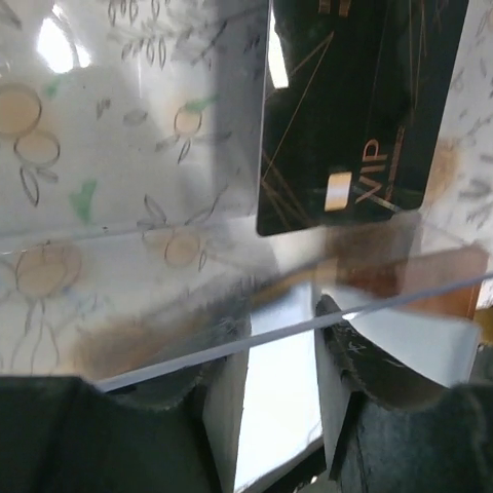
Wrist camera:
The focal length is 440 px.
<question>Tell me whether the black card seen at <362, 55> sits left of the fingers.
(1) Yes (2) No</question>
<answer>2</answer>
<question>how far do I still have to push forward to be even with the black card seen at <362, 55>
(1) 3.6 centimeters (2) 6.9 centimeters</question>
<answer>1</answer>
